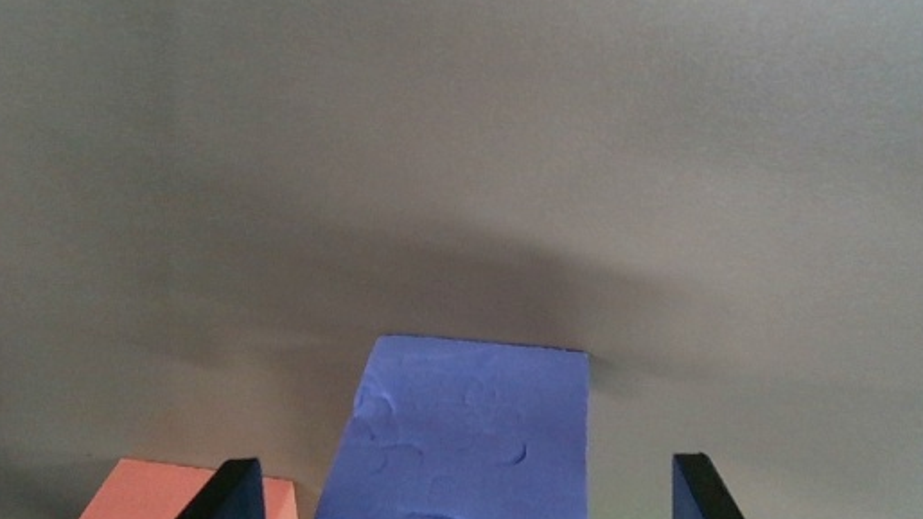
### If the arm must approach the pink block seen at [142, 496] from the side without crossing over the small matte purple cube seen at [453, 503] in the image, should it come from the left or right?
left

### Scanning the picture left to right like English text, which would you reach first, the small matte purple cube seen at [453, 503] or the pink block seen at [142, 496]?
the pink block

### Pulled directly away from the camera, would the small matte purple cube seen at [453, 503] lead the way ahead of the pink block seen at [142, 496]?
no

